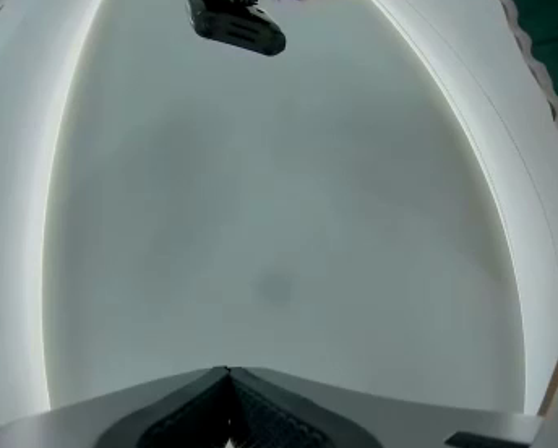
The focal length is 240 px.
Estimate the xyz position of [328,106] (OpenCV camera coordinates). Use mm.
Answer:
(82, -185, 381)

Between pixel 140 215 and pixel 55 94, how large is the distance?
13.89 inches

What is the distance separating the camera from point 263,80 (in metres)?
0.391

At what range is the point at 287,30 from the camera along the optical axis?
444 mm

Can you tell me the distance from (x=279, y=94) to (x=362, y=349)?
1.267 feet

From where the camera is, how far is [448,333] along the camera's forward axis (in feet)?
0.957

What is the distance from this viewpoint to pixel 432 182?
35.4 centimetres

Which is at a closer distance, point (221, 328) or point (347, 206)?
point (221, 328)

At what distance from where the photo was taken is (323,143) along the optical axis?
0.357m

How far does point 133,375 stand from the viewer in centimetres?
24.6

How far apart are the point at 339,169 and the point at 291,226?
0.109m

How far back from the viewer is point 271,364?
10.56 inches

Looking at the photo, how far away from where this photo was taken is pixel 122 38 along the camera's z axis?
1.394 feet

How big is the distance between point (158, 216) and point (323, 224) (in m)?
0.221

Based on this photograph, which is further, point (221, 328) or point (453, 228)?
point (453, 228)

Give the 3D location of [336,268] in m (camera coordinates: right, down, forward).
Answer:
(0.072, 0.054, 0.306)

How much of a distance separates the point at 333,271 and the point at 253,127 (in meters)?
0.234

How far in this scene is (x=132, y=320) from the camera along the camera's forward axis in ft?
0.866

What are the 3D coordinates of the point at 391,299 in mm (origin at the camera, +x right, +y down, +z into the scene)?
(145, 92, 300)

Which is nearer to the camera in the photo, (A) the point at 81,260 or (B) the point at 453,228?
(A) the point at 81,260

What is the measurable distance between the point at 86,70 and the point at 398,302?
2.334ft
